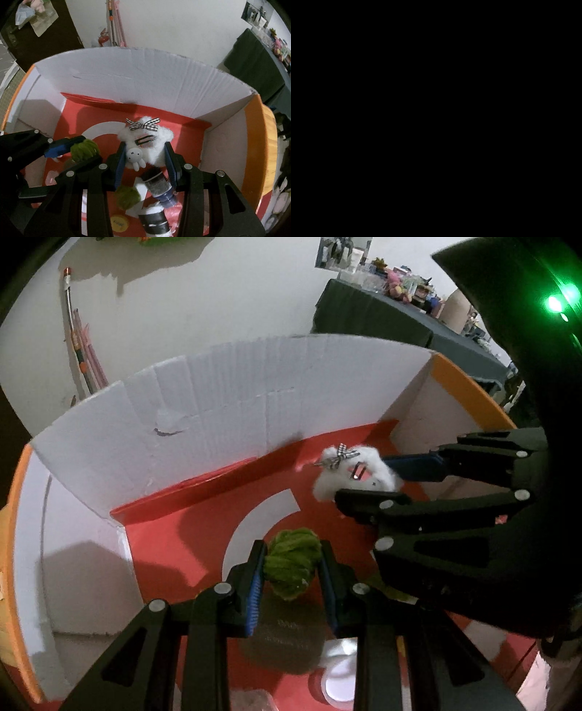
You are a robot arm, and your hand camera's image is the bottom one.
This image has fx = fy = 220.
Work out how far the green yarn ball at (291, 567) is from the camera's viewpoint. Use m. Around 0.101 m.
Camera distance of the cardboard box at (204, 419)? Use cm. Around 11.2 cm.
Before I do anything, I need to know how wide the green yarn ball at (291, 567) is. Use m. Around 0.025 m.
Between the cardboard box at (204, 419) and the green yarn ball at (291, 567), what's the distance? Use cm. Around 9.0 cm.
